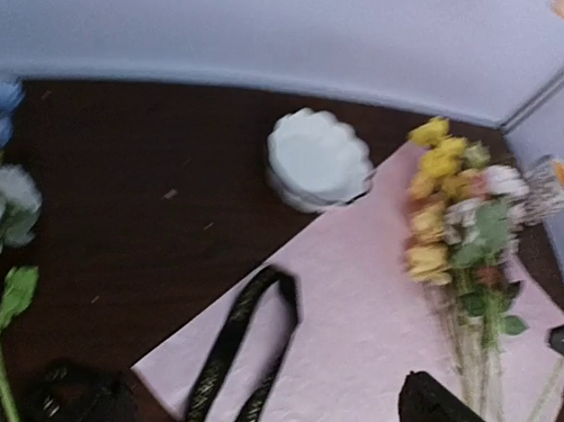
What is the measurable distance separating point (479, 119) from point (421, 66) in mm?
260

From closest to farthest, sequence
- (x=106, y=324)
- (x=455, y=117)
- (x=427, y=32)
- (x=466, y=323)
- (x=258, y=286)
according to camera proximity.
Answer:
(x=106, y=324) → (x=258, y=286) → (x=466, y=323) → (x=427, y=32) → (x=455, y=117)

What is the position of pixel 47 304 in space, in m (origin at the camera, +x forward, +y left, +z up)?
(0.304, 0.221, -0.090)

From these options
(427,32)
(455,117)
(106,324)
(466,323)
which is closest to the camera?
(106,324)

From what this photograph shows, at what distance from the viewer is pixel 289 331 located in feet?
1.265

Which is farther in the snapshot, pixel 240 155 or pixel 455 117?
pixel 455 117

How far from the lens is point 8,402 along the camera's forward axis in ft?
0.756

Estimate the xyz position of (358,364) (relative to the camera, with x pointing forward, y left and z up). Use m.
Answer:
(0.397, -0.087, -0.172)

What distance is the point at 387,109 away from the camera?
62.4 centimetres

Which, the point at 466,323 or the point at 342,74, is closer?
the point at 466,323

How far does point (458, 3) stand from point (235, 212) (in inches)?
17.95

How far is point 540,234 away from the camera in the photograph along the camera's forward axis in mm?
659

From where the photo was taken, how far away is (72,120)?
0.396m

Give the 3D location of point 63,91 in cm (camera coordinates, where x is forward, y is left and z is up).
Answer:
(40.7, 27.5, 15.0)

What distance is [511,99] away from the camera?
0.739m

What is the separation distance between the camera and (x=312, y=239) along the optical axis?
1.463 ft

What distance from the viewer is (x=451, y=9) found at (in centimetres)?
48.8

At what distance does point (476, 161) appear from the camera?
1.476 feet

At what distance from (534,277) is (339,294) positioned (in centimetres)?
43.3

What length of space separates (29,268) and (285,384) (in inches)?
11.04

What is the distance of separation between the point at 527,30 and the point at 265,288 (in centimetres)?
64.5

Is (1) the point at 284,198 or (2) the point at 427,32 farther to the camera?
(2) the point at 427,32

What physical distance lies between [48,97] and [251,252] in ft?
1.044
